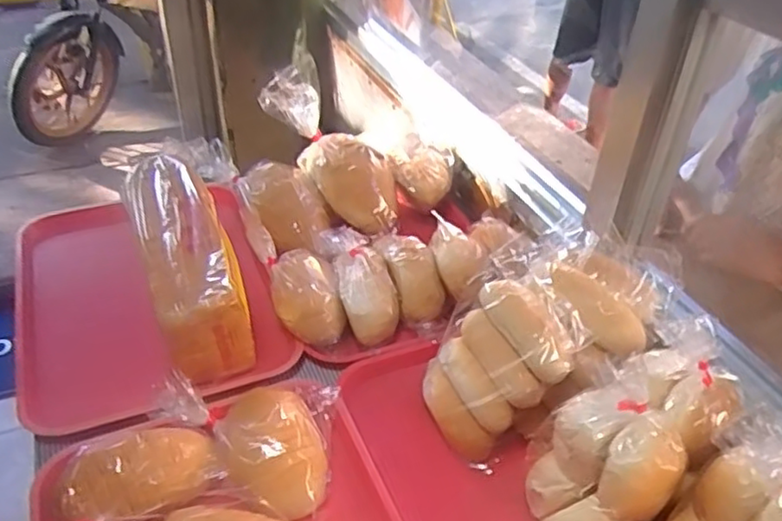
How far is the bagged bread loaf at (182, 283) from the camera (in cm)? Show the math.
Opposite edges: (159, 153), (221, 381)
True size ≈ 28.8 cm
Size in pixels = √((221 - 159)² + (381 - 153)²) = 236 px
Focal length ≈ 670 px
Depth = focal length · true size / size in pixels = 670 · 28.8 / 236 = 81.8 cm
